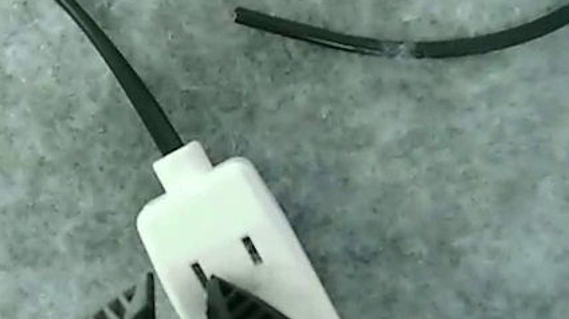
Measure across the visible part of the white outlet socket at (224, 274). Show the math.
Real span ≈ 3.1 cm
Edges: (171, 303), (296, 236)
Span in the image = √((296 − 171)² + (303 − 236)²) = 142 px
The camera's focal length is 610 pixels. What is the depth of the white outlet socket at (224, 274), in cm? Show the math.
Distance from the camera = focal length × real span ÷ span in the image = 610 × 3.1 ÷ 142 = 13.3 cm
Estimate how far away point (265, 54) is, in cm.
13.4
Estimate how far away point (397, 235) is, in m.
0.141
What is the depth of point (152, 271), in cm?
13.9
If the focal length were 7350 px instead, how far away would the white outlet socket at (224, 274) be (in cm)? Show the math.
Distance from the camera = focal length × real span ÷ span in the image = 7350 × 3.1 ÷ 142 = 160.5 cm
